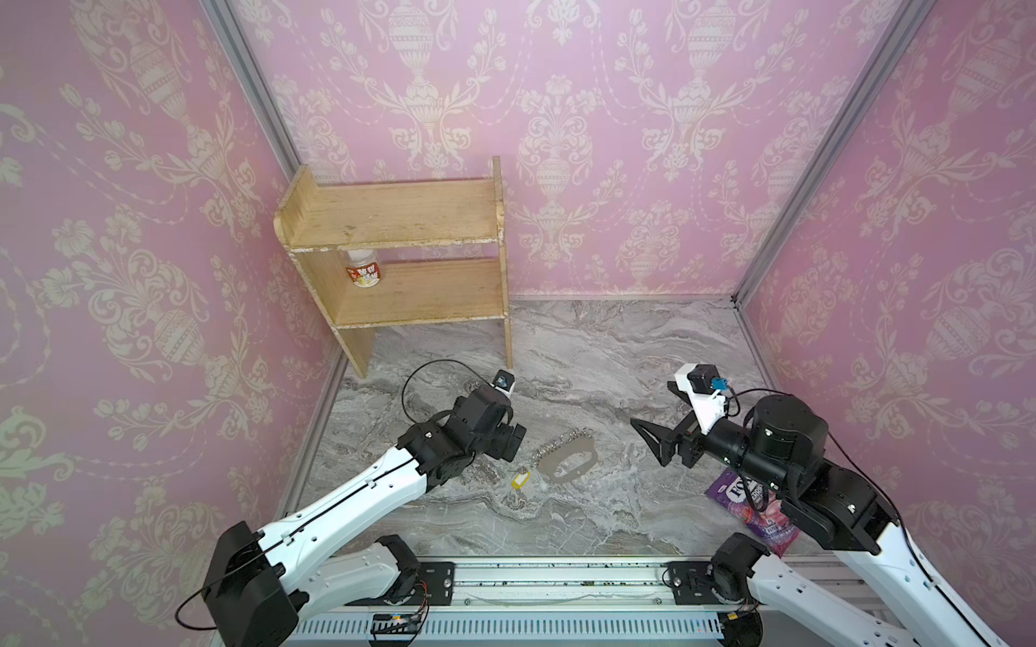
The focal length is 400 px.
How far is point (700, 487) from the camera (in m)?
0.863
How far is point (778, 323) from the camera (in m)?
1.099
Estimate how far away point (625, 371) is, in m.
1.065
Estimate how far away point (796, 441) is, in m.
0.440
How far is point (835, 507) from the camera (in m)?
0.431
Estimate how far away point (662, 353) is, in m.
1.104
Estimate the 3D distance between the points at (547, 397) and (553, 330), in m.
0.226
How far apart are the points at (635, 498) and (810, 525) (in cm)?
43.7
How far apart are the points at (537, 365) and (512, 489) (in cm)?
33.6
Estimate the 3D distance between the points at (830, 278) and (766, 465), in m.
0.649
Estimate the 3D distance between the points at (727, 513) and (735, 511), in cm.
1.8
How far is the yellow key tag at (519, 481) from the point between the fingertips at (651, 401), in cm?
38.0
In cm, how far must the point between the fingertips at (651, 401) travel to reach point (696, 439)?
10.7
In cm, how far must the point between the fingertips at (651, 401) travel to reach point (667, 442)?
10.9
